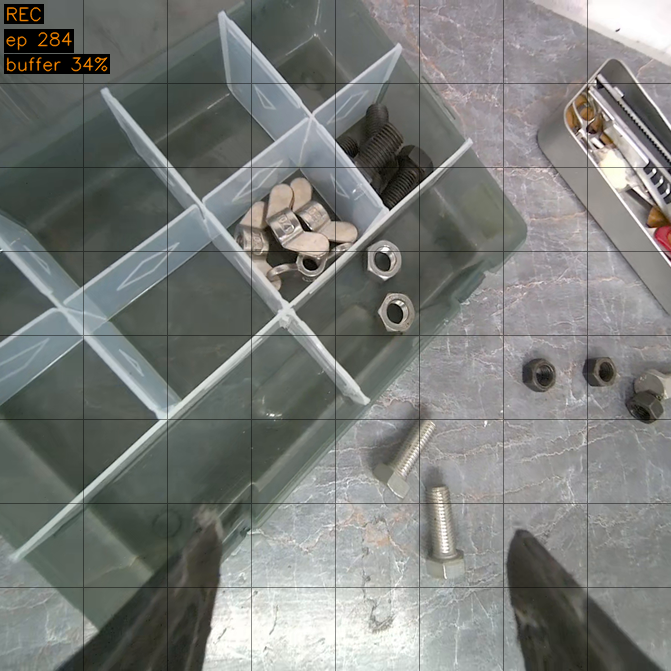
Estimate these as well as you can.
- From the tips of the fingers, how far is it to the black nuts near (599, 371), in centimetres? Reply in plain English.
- 28.1 centimeters from the fingertips.
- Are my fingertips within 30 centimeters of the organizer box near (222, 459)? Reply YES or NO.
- YES.
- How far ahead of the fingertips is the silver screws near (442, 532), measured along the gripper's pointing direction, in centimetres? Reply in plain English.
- It's 10.0 centimeters.
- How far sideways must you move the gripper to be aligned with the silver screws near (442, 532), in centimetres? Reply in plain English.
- Approximately 5.3 centimeters to the right.
